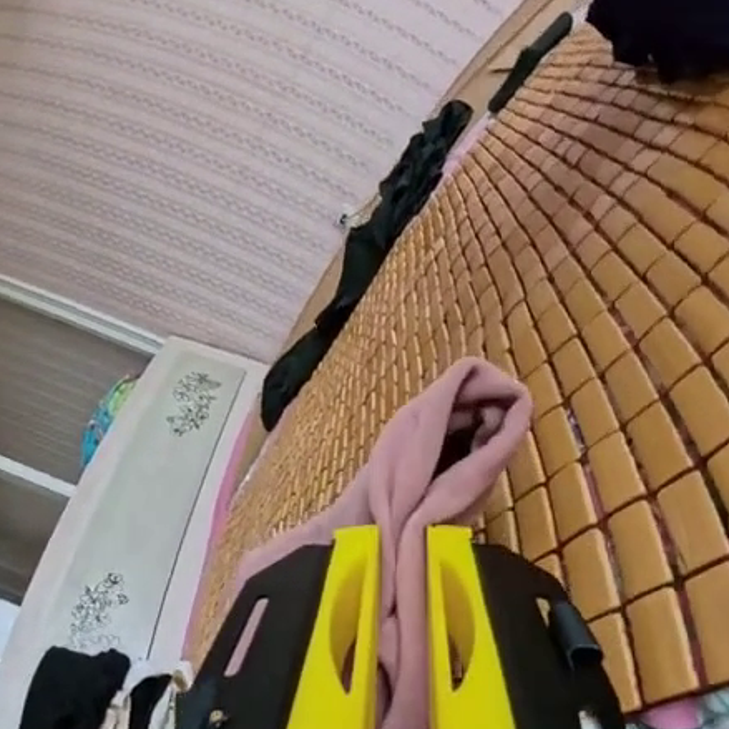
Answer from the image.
Operator: Who's farther from the camera here, pixel (450,347) or pixel (706,349)?
A: pixel (706,349)
B: pixel (450,347)
Robot: B
Operator: Who's farther from the camera here, pixel (7,670) or pixel (621,264)?
A: pixel (7,670)
B: pixel (621,264)
Robot: A
Operator: Who's farther from the camera here, pixel (155,359) or pixel (32,726)?
A: pixel (155,359)
B: pixel (32,726)
Robot: A
